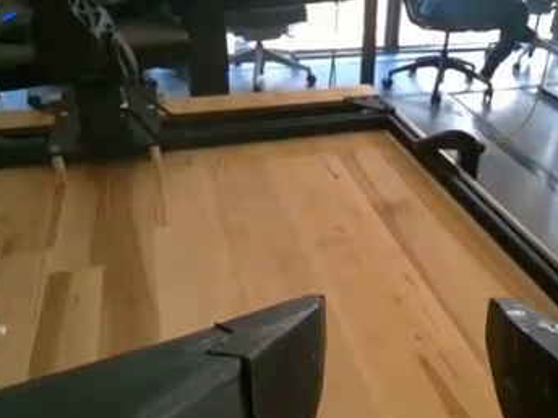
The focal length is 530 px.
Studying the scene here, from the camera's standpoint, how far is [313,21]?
3.478 m

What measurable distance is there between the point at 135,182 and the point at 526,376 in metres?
0.578

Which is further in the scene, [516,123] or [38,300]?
[516,123]

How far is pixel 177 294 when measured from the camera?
17.87 inches

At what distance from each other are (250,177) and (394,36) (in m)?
3.173

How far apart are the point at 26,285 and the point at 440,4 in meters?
2.809

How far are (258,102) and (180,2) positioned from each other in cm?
26.8

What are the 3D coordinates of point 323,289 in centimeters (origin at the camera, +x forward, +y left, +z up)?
(45.0, -3.9, -6.9)

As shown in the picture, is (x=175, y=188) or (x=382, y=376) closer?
(x=382, y=376)

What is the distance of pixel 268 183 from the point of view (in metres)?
0.609

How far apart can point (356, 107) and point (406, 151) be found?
124 mm

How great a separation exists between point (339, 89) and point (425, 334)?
52.5cm

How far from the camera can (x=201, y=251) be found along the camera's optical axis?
0.504 m

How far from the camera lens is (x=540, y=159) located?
252.1 cm

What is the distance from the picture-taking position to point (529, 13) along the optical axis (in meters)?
2.861

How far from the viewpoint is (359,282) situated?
456mm

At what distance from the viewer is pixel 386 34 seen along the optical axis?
3.496m

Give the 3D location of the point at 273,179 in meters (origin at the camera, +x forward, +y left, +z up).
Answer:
(0.620, 0.004, 0.034)

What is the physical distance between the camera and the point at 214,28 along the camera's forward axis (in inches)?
38.30

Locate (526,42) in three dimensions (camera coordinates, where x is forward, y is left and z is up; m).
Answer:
(3.084, -1.526, 1.033)

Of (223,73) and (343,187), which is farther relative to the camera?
(223,73)

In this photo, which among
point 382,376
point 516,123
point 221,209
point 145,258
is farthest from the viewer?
point 516,123

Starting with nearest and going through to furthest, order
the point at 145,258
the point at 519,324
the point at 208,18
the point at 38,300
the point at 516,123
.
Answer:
1. the point at 519,324
2. the point at 38,300
3. the point at 145,258
4. the point at 208,18
5. the point at 516,123
